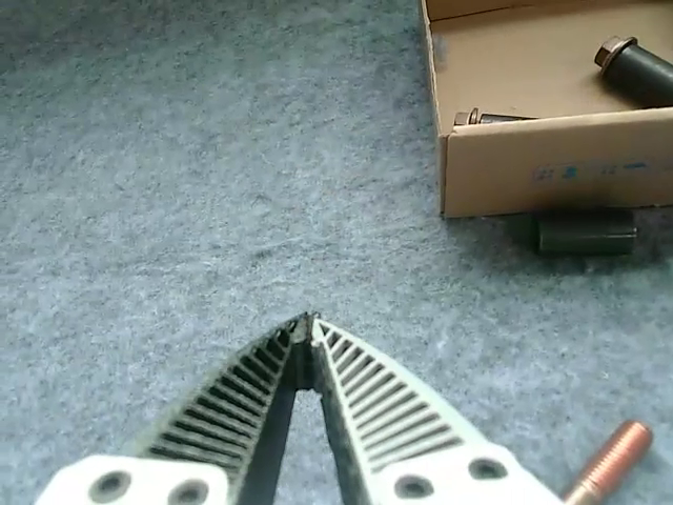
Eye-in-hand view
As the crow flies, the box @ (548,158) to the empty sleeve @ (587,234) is 3.2 cm.
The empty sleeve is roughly 1.7 cm across.
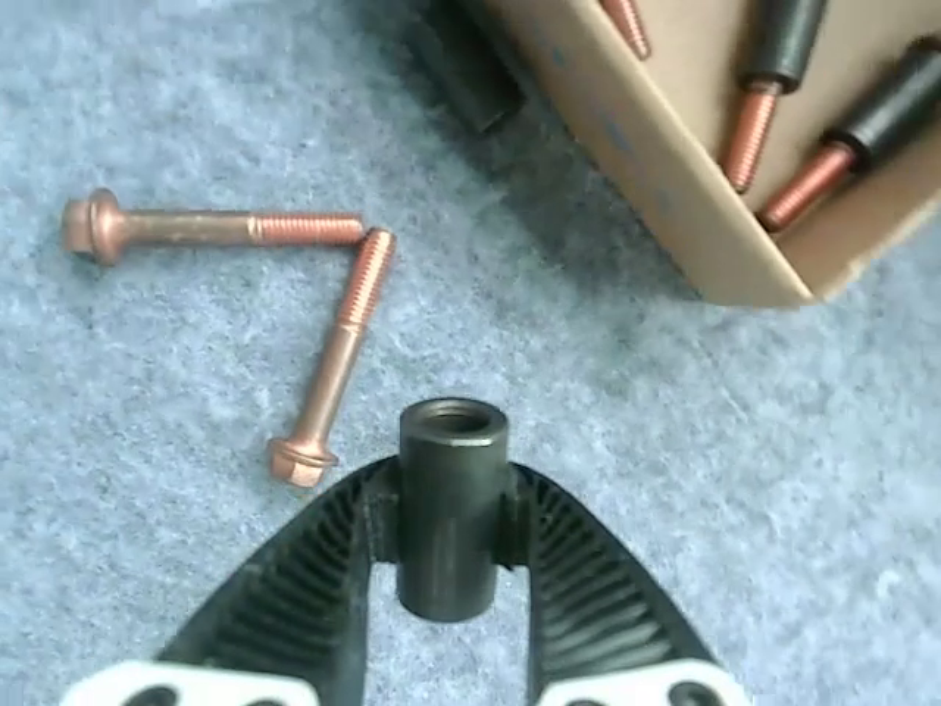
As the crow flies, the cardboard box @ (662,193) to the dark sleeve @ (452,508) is 10.9 cm.
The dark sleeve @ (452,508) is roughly 1.9 cm across.
